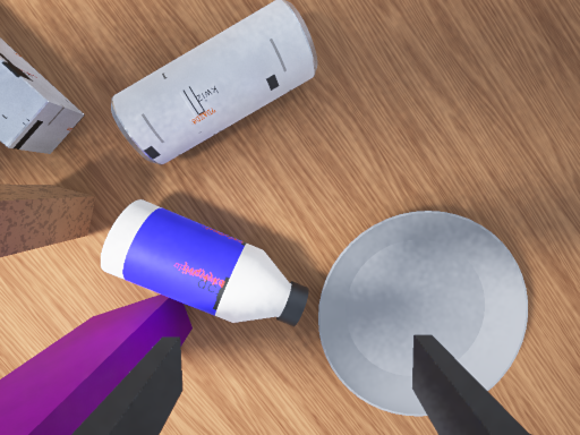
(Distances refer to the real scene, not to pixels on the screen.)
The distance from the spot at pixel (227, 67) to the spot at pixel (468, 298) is 25.3 cm.
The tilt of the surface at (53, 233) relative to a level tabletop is 90°.
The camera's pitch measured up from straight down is 5°.
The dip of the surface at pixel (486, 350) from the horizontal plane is 32°.
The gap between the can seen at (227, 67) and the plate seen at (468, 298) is 11.5 cm.
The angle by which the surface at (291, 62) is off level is 42°.
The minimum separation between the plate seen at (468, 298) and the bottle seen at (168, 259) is 1.2 cm.
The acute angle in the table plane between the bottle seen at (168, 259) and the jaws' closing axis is 24°.
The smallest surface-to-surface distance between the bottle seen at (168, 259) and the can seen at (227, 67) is 2.8 cm.
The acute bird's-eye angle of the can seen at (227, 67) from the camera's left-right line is 30°.
